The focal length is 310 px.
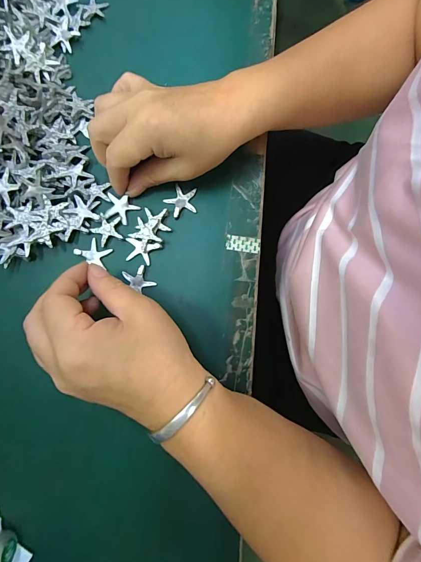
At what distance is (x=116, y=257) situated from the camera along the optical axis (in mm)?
260

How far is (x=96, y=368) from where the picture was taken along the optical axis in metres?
0.18

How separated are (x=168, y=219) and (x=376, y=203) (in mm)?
158

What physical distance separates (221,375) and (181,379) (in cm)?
6.9

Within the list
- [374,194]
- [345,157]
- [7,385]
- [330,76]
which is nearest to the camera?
[374,194]

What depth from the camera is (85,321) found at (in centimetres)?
18.7

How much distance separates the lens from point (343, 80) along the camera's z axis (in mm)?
226

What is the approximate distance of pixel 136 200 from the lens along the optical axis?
0.858 ft

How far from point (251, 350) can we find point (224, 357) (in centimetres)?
2.2

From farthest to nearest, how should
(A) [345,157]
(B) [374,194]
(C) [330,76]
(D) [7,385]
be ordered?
(A) [345,157] > (D) [7,385] > (C) [330,76] > (B) [374,194]

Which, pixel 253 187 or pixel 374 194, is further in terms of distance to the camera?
pixel 253 187

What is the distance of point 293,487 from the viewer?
202 mm

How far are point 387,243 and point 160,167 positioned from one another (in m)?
0.17

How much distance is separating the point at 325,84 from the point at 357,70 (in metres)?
0.03

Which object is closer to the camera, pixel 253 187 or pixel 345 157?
pixel 253 187

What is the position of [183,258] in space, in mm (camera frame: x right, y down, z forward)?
(-22, -21, 261)

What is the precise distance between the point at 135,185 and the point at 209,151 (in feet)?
0.23

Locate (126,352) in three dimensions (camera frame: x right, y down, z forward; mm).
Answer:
(-47, 38, 184)

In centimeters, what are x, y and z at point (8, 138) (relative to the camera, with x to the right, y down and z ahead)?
(-16.5, -11.8, 24.5)

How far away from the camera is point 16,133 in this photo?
0.811 feet

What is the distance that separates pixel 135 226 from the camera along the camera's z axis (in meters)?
0.26

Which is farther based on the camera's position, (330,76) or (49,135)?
(49,135)

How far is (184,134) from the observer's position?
20.3cm
